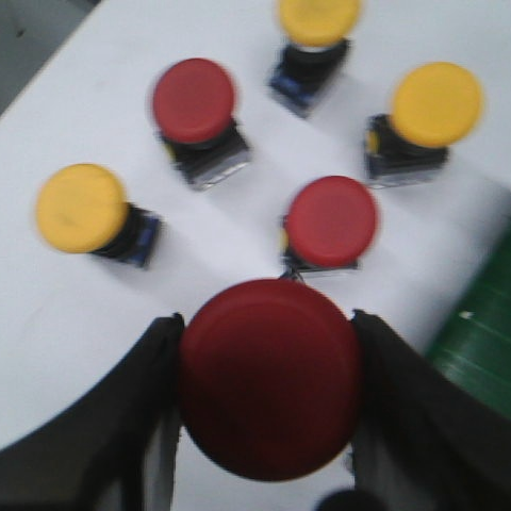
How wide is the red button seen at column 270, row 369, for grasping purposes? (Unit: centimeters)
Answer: 3.6 centimeters
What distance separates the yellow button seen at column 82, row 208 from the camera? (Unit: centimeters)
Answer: 21.6 centimeters
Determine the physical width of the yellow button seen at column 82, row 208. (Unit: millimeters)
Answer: 38 millimeters
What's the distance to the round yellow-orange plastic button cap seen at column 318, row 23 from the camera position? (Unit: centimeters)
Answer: 22.8 centimeters
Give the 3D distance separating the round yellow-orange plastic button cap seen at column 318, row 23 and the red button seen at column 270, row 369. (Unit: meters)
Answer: 0.173 meters
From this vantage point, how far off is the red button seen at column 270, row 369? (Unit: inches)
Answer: 4.0 inches
